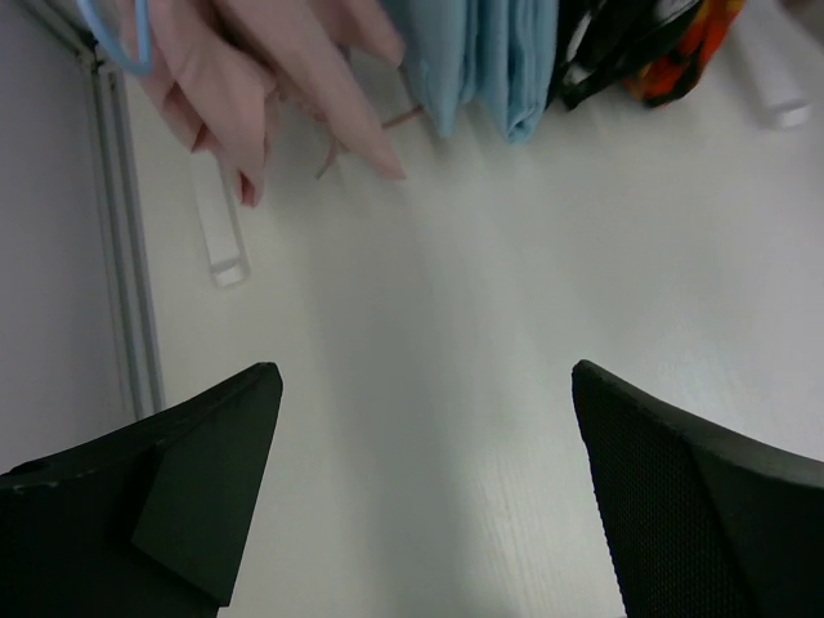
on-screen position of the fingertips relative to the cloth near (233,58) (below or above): below
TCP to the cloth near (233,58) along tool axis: 6.8 in
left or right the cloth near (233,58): left
